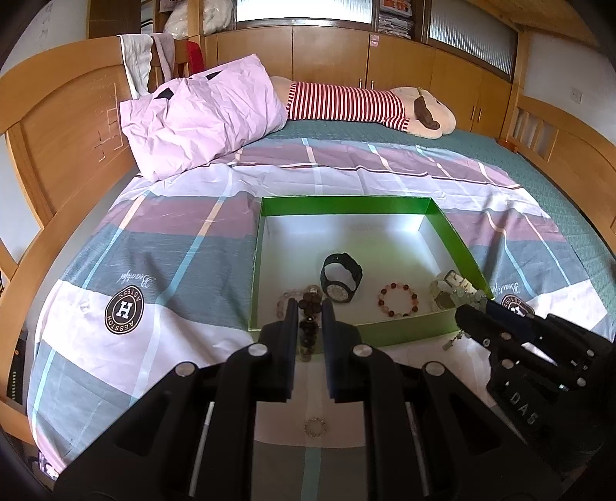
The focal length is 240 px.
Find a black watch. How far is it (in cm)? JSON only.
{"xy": [334, 289], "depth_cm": 28.5}
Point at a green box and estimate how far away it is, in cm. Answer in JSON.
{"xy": [379, 228], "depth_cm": 39.1}
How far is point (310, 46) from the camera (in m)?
0.87
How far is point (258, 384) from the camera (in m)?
0.07
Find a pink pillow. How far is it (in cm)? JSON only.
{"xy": [197, 119], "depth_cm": 52.6}
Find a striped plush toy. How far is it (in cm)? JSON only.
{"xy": [411, 110], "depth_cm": 84.8}
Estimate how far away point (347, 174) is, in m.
0.55
